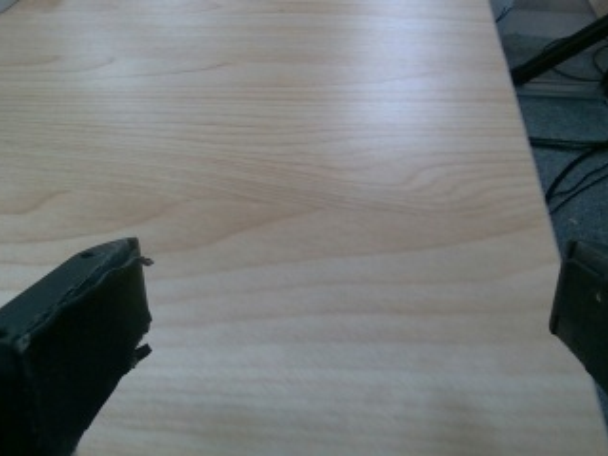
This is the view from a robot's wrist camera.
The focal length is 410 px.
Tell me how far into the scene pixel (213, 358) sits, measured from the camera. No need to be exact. 13 cm
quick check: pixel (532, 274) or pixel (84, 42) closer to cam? pixel (532, 274)
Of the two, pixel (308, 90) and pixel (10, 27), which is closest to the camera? pixel (308, 90)
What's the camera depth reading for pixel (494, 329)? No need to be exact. 13 cm
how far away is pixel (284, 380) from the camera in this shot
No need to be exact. 13 cm
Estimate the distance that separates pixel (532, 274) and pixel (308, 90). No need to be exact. 13 cm
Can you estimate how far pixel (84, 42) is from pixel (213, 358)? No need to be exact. 21 cm
